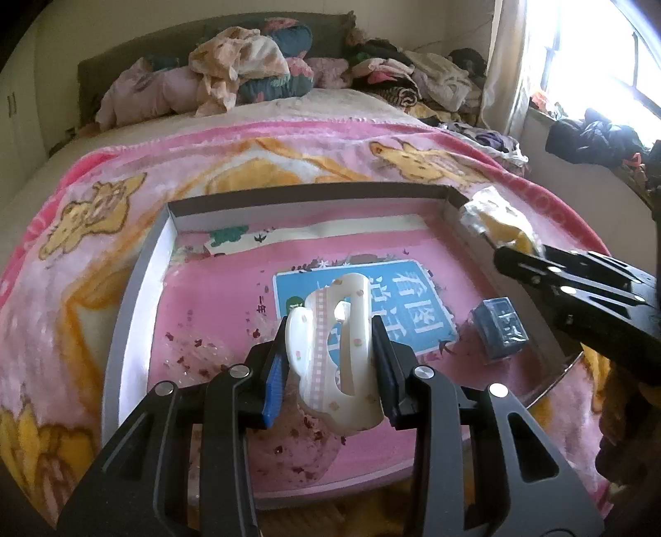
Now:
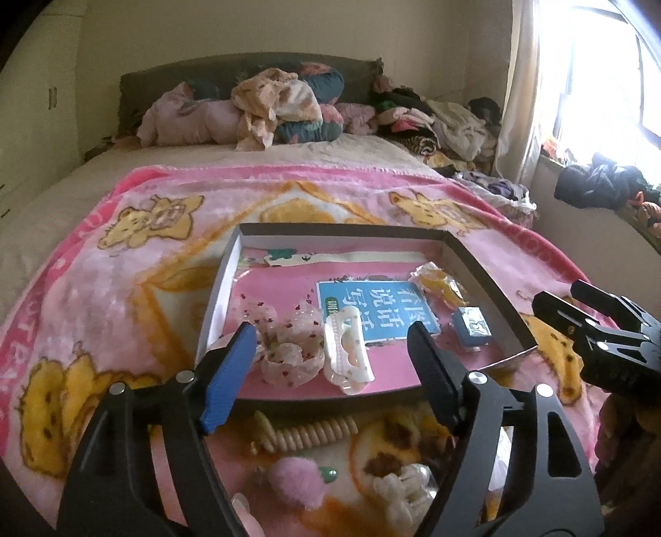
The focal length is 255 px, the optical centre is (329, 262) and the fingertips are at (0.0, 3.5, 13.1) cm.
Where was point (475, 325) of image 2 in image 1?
[507, 325]
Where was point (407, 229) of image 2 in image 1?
[397, 185]
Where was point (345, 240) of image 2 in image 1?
[315, 206]
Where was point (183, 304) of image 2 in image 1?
[107, 326]
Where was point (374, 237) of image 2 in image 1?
[353, 199]
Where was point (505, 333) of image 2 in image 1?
[543, 335]
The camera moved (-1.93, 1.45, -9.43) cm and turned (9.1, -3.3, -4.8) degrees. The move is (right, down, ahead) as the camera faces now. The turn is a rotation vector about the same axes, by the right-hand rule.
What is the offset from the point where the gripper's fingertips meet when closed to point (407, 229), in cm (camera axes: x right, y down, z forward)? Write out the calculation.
Match in image 1: (397, 185)
Lens distortion: small
Without the rotation = (397, 185) rotated by (-9.1, 3.3, 4.8) degrees = (415, 233)
Shift in x = 415 - 407 = 8 px, too small to triangulate
Depth ≈ 35.0 cm
Right of the camera ≈ 11.1 cm
Down from the camera ≈ -4.8 cm
From the fingertips = (right, down, depth) - fingertips = (11.1, -4.8, 35.0) - (0.0, 3.5, 13.1) = (11.1, -8.3, 21.9) cm
Would closing now pinch that exact spot? no
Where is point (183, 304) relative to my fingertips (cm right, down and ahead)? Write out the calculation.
Match in image 1: (107, 326)
Lens distortion: too large to triangulate
Depth ≈ 23.6 cm
Right of the camera ≈ -15.5 cm
Down from the camera ≈ 4.4 cm
From the fingertips = (right, down, depth) - fingertips = (-15.5, 4.4, 23.6) - (0.0, 3.5, 13.1) = (-15.5, 0.9, 10.5) cm
Would closing now pinch that exact spot? no
